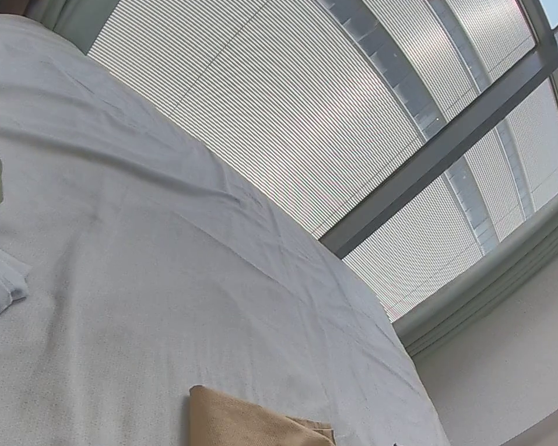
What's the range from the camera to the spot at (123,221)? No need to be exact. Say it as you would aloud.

thirty-seven centimetres

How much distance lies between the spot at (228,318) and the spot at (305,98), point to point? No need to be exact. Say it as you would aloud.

one hundred seven centimetres

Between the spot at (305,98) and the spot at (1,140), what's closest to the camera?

the spot at (1,140)

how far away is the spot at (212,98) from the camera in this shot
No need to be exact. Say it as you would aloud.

one hundred fifteen centimetres

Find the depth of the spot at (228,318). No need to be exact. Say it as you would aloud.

thirty-nine centimetres

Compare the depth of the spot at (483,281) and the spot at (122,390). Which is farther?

the spot at (483,281)

